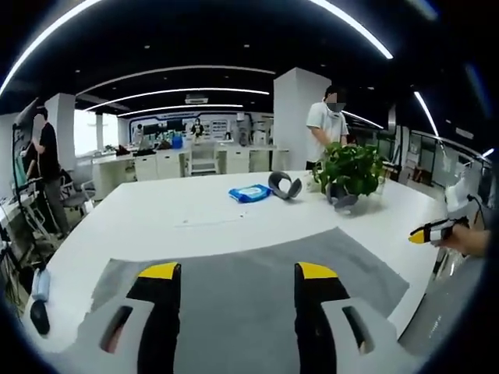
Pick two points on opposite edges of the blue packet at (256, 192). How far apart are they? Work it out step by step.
True span ≈ 18.4 cm
Endpoints: (232, 197), (271, 190)
Span in pixels = √((271 − 232)² + (197 − 190)²) = 40 px
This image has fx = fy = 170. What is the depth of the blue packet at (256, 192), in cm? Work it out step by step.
Depth = focal length × true span / span in pixels = 170 × 18.4 / 40 = 78.2 cm
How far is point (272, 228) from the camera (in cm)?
50.6
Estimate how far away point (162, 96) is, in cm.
497.4
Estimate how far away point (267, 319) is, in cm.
21.3
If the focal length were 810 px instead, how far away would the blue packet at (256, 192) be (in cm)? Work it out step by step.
Depth = focal length × true span / span in pixels = 810 × 18.4 / 40 = 372.6 cm
